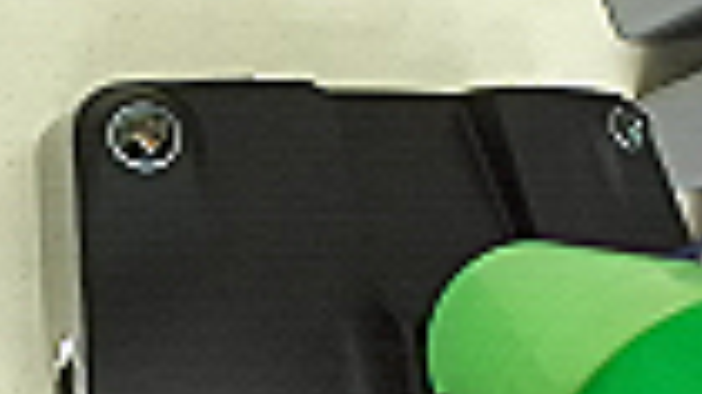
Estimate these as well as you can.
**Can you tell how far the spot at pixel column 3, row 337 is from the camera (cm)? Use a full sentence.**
The z-distance from the camera to the spot at pixel column 3, row 337 is 66.4 centimeters.

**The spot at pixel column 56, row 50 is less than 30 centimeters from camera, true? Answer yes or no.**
no

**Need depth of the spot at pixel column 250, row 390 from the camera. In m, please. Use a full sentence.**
The spot at pixel column 250, row 390 is at a depth of 0.448 meters.

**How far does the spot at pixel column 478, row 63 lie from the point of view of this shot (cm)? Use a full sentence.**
Along the camera's viewing axis, the spot at pixel column 478, row 63 is 99.9 centimeters out.

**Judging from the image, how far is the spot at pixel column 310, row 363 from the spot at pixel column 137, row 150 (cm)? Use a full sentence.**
The straight-line distance between the spot at pixel column 310, row 363 and the spot at pixel column 137, row 150 is 21.2 centimeters.

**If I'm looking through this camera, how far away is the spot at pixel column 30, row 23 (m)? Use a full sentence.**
The distance between the lens and the spot at pixel column 30, row 23 is 0.734 meters.

